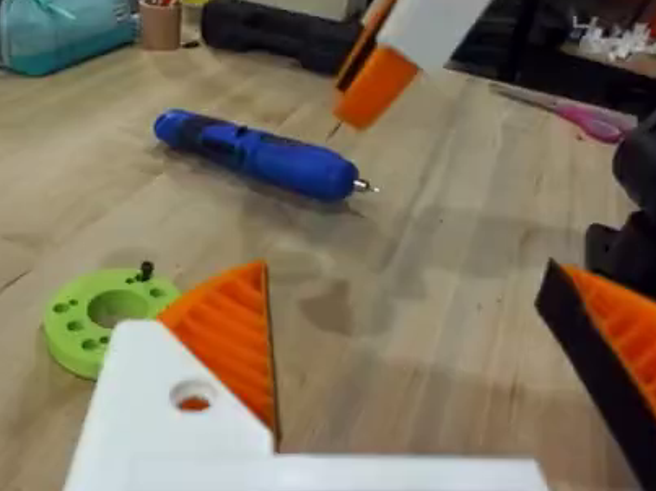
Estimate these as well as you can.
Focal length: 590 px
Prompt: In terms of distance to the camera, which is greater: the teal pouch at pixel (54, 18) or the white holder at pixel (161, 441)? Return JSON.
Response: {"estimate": "teal pouch"}

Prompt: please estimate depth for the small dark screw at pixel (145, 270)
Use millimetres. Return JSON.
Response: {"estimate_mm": 391}

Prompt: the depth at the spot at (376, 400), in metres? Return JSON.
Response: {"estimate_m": 0.369}

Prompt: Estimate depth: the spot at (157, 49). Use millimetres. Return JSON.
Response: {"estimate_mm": 820}

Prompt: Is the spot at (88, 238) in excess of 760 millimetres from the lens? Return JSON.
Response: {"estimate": false}

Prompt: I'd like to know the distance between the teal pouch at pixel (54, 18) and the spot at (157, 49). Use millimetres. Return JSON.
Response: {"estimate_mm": 165}

